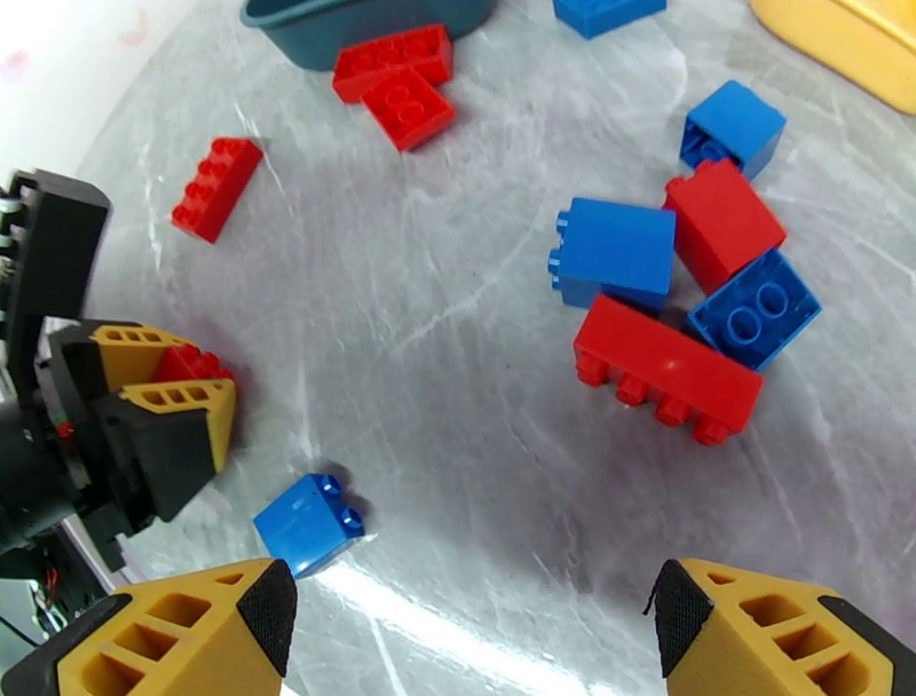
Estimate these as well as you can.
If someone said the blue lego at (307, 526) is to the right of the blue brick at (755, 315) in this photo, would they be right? no
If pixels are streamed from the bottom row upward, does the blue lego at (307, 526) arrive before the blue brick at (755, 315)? yes
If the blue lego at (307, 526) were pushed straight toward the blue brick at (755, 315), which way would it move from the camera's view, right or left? right
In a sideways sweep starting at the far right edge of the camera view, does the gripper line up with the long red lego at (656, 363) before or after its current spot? before
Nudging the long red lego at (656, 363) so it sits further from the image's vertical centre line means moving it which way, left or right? right
